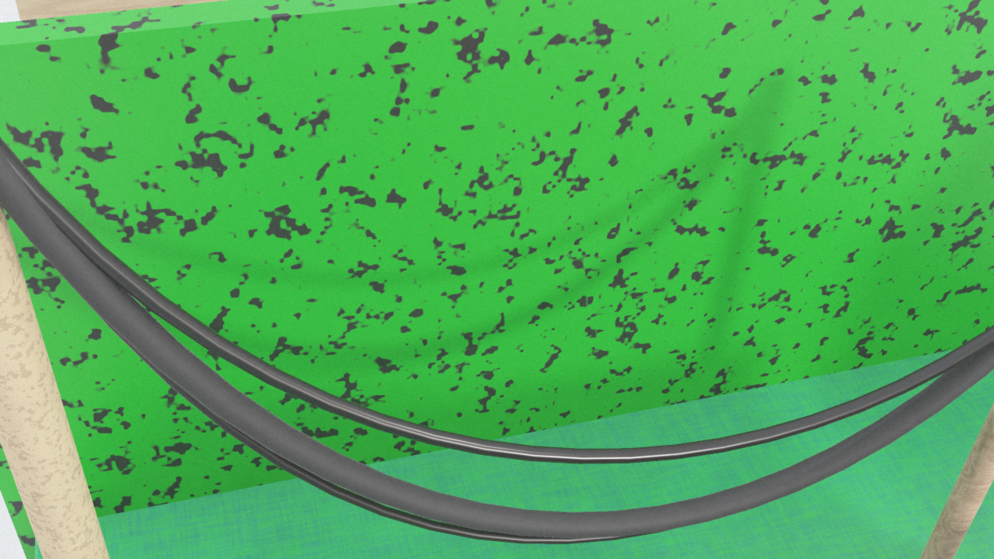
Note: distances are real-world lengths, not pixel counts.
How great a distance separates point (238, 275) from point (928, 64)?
1.310ft

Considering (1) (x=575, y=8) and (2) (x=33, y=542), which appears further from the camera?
(2) (x=33, y=542)

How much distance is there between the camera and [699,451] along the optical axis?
50.8 cm

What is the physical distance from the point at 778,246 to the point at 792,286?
4.2 centimetres

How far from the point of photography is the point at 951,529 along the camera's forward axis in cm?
59.2

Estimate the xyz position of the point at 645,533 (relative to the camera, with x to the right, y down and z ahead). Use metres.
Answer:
(0.069, 0.118, 0.543)

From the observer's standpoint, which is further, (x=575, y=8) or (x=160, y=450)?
(x=160, y=450)

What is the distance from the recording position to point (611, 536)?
53.3 centimetres

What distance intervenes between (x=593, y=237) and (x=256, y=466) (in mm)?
250

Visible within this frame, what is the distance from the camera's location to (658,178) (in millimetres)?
655

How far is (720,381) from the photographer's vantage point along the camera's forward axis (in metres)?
0.794

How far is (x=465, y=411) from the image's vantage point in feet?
2.424

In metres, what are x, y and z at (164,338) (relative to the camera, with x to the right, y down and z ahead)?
(-0.114, 0.020, 0.401)

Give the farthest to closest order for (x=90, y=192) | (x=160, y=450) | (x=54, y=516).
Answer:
(x=160, y=450)
(x=90, y=192)
(x=54, y=516)

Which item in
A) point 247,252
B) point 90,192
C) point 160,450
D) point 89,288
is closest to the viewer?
point 89,288

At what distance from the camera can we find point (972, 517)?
1.920ft

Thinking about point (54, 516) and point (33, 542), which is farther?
point (33, 542)

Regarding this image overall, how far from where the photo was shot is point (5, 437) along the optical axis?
407 mm

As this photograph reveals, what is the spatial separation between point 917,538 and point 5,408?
548mm

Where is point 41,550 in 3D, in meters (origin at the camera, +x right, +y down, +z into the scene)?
(-0.178, 0.106, 0.456)

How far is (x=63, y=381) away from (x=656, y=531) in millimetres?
327

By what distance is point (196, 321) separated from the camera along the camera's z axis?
0.403m

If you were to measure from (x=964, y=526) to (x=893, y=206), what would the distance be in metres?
0.219
